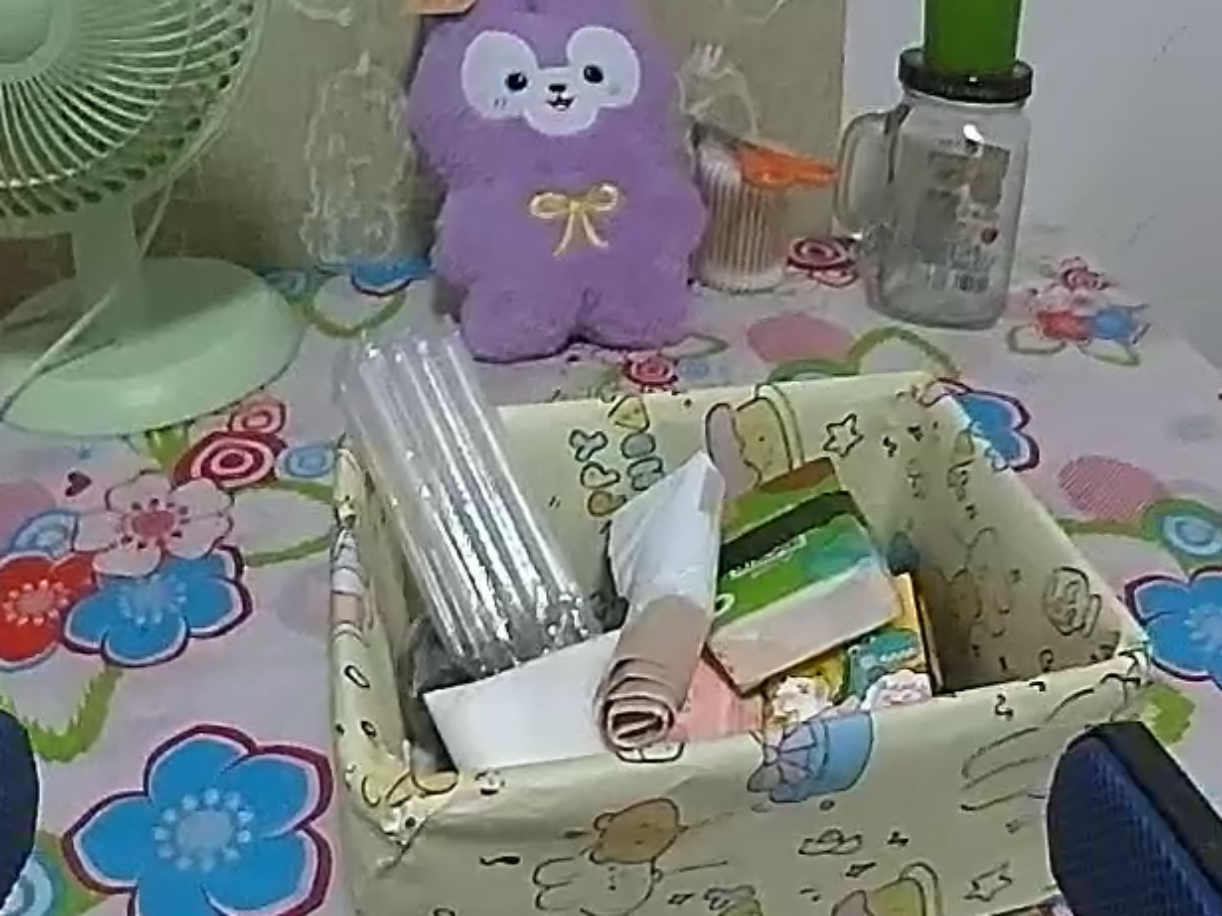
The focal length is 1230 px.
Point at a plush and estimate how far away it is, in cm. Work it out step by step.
Location: (547, 126)
Edges: (431, 171), (684, 129)
Apparent size = √((684 − 431)² + (171 − 129)²) = 256 px
Physical size ≈ 13.2 cm
Distance from the camera = focal length × physical size / apparent size = 1230 × 13.2 / 256 = 63.4 cm
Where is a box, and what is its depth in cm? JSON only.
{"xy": [581, 879], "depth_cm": 25.6}
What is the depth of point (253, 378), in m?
0.595
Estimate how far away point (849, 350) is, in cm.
61.5
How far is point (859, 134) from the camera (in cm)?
63.8
